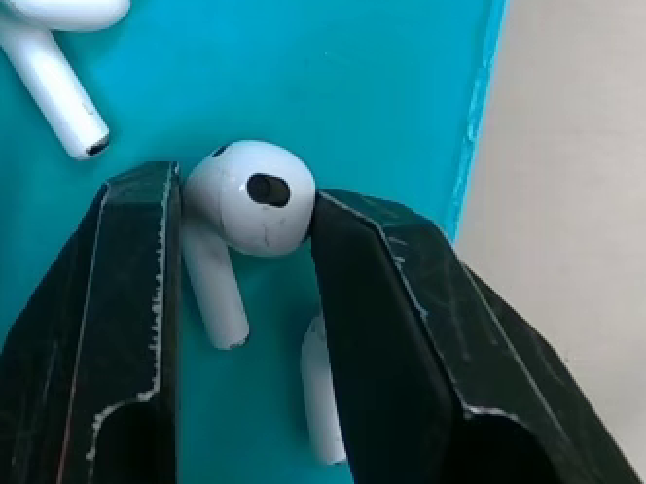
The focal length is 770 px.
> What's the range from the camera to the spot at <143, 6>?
9.4 centimetres
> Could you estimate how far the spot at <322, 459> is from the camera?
12.1 centimetres
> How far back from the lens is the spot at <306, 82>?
10.3 centimetres
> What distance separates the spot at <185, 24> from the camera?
9.6 centimetres
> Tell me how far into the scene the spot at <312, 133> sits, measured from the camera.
10.6 centimetres
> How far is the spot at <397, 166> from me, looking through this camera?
11.1 centimetres
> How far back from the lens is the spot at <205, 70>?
9.9 centimetres
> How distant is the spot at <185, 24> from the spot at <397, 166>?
3.6 centimetres
